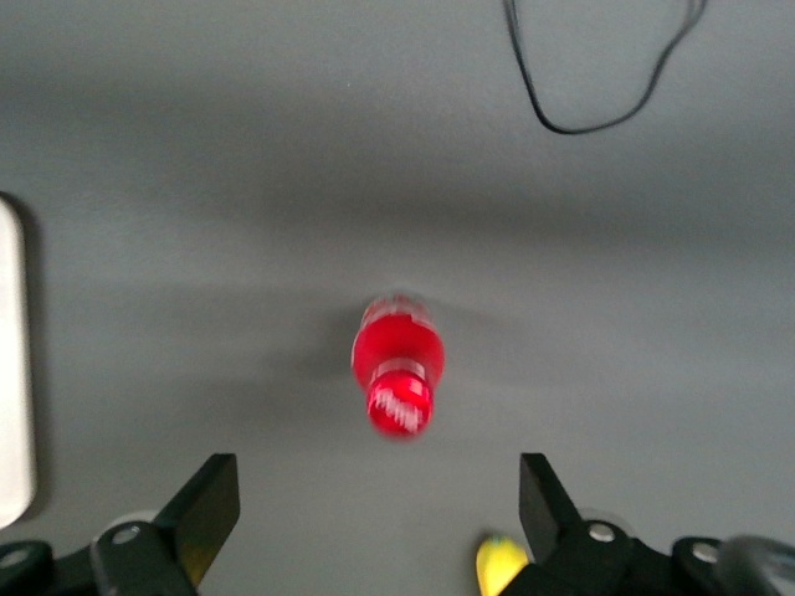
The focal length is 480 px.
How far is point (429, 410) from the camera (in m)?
0.194
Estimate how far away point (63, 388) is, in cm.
36.7
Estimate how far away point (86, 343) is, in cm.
36.3
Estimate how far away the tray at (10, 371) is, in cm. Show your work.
Physical span ≈ 23.8 cm
Opposite edges: (18, 216), (18, 519)
Span in pixels = 519 - 216 = 303 px
Depth = focal length · physical span / span in pixels = 480 · 23.8 / 303 = 37.7 cm
